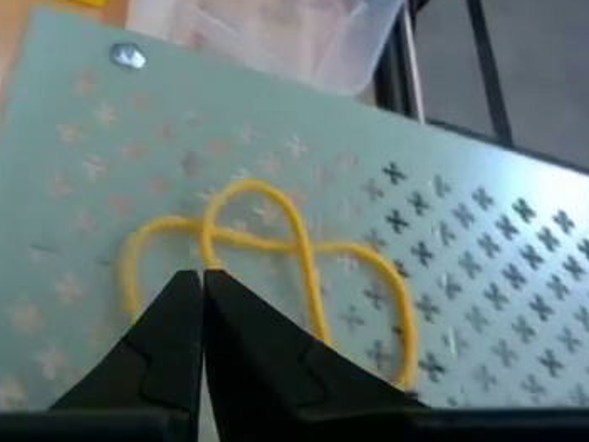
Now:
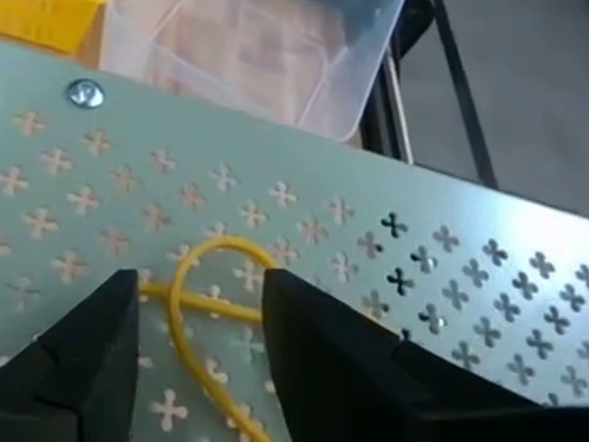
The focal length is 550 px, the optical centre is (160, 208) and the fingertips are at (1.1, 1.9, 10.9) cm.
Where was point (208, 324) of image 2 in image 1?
[234, 251]
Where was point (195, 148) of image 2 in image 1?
[222, 106]
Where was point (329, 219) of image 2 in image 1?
[337, 167]
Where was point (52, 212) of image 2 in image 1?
[104, 158]
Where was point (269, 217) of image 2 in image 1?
[285, 165]
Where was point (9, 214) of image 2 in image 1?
[69, 160]
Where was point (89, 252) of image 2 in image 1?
[136, 194]
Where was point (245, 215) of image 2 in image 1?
[265, 163]
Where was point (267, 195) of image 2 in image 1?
[284, 146]
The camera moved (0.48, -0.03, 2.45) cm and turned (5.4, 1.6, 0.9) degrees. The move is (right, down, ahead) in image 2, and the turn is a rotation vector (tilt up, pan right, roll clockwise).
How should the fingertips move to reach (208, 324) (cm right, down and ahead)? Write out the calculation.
Same point in image 1: (234, 251)
Lens distortion: small
With the camera's turn undone = (234, 251) rotated by (-5.4, -1.6, -0.9) degrees = (220, 302)
Shift in y = 302 - 324 = -22 px
Pixels from centre = 302 - 208 = 94 px
Depth = (focal length · move down - pixels from centre · move ahead) / shift = (550 · (-0.03) - 94 · 2.45) / (-22) = (-16.5 - 230.3) / (-22) = -246.8 / (-22) = 11.2 cm
Right of the camera = (x - centre x) · depth / focal length = (208 - 160) · 11.2 / 550 = 1.0 cm
Down from the camera = (y - centre y) · depth / focal length = (324 - 208) · 11.2 / 550 = 2.4 cm
Offset = (right, down, depth) - fingertips = (1.0, 2.4, 11.2) - (1.1, 1.9, 10.9) = (-0.1, 0.5, 0.3) cm
Would the fingertips close on that exact spot? yes
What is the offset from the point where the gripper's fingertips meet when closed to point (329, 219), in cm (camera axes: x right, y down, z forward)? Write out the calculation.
Same point in image 1: (337, 167)
Lens distortion: small
With the camera's turn undone = (337, 167) rotated by (-5.4, -1.6, -0.9) degrees = (319, 216)
Shift in x = 319 - 329 = -10 px
Pixels from centre = 319 - 160 = 159 px
Depth = (focal length · move right - pixels from centre · move ahead) / shift = (550 · 0.48 - 159 · 2.45) / (-10) = (264 - 389.55) / (-10) = -125.55 / (-10) = 12.6 cm
Right of the camera = (x - centre x) · depth / focal length = (329 - 160) · 12.6 / 550 = 3.9 cm
Down from the camera = (y - centre y) · depth / focal length = (219 - 208) · 12.6 / 550 = 0.3 cm
Offset = (right, down, depth) - fingertips = (3.9, 0.3, 12.6) - (1.1, 1.9, 10.9) = (2.8, -1.6, 1.7) cm
Would the fingertips close on that exact spot? no
